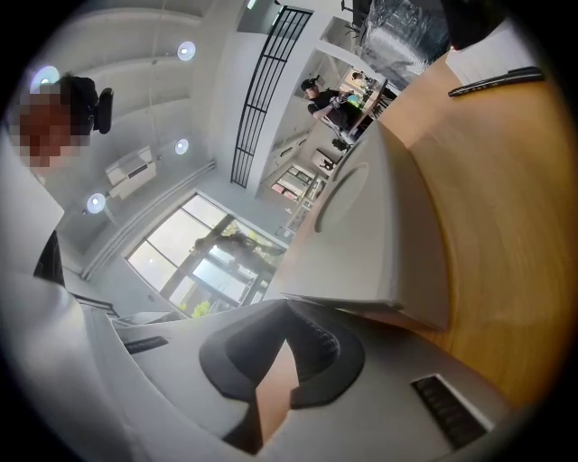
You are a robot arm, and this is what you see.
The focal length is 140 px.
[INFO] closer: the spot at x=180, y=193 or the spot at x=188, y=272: the spot at x=188, y=272
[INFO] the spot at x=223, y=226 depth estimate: 17 ft
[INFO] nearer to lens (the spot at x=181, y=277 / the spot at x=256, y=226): the spot at x=181, y=277
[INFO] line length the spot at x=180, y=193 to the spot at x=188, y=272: 11 ft
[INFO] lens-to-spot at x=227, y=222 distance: 17 ft
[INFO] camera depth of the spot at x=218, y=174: 19 ft
